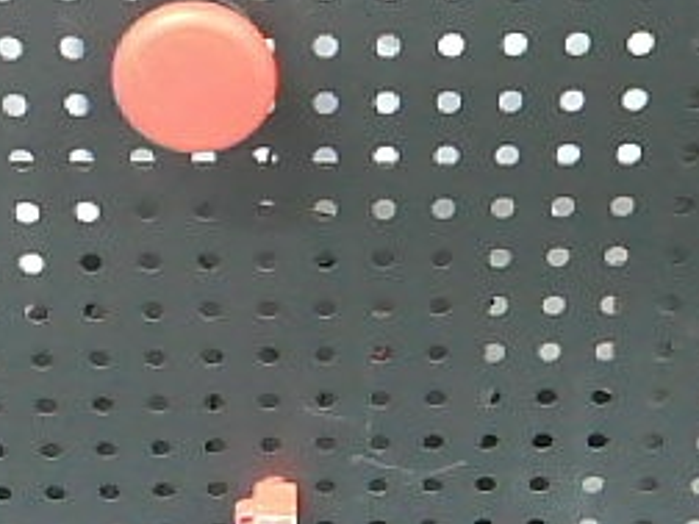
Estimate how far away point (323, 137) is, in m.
0.352
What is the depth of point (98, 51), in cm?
34.1
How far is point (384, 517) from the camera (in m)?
0.409
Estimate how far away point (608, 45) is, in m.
0.340
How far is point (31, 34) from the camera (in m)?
0.338
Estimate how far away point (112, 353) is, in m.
0.381
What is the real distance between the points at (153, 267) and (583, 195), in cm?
11.6
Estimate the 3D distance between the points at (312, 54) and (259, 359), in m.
0.094
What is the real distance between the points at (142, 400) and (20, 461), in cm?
4.2
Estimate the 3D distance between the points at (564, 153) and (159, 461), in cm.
14.8
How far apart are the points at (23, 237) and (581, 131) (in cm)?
14.9
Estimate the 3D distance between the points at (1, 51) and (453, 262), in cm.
13.1
